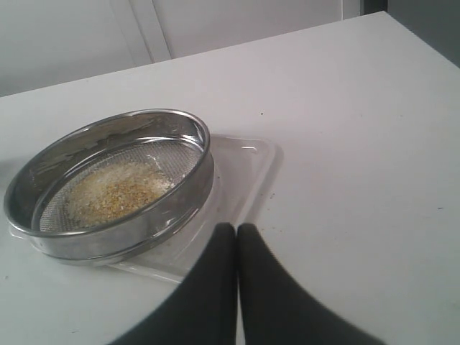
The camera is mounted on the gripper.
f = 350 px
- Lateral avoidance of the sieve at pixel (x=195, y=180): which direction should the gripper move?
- Right.
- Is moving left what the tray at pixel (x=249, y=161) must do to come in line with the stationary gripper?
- Yes.
